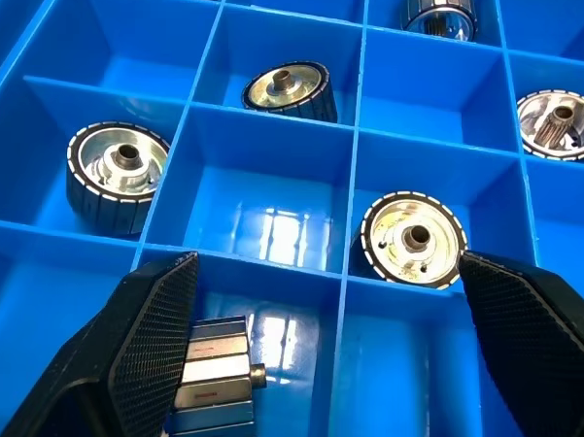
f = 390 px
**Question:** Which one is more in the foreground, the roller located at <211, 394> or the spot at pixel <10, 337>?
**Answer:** The roller located at <211, 394>.

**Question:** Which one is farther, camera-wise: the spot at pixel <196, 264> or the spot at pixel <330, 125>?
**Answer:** The spot at pixel <330, 125>.

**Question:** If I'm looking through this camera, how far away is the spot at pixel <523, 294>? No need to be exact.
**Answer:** 8 centimetres.

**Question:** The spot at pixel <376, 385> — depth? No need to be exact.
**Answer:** 12 centimetres.

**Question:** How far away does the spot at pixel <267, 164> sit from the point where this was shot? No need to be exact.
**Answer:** 15 centimetres.

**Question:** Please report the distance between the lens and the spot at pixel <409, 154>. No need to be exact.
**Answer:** 14 centimetres.

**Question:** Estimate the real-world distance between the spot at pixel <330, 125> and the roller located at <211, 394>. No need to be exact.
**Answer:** 9 centimetres.

